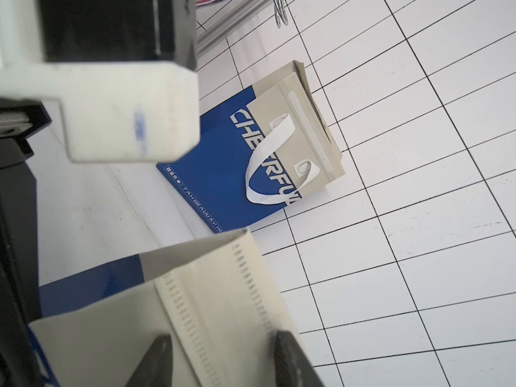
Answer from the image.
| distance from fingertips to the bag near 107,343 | 0.040 m. |
